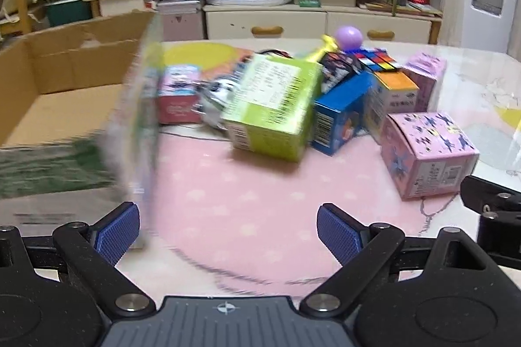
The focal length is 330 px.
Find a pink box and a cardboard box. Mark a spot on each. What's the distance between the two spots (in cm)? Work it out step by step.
Pink box: pixel (428, 154), depth ≈ 18.8 cm
Cardboard box: pixel (268, 117), depth ≈ 24.2 cm
Difference across the image ≈ 10.6 cm
Depth difference = 24.2 - 18.8 = 5.4 cm
Distance = sqrt(difference across the image^2 + depth difference^2) = sqrt(10.6^2 + 5.4^2) = 11.9 cm
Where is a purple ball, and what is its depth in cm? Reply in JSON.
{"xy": [348, 38], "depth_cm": 36.0}
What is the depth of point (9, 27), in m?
1.191
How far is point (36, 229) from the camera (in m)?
0.169
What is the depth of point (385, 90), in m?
0.243
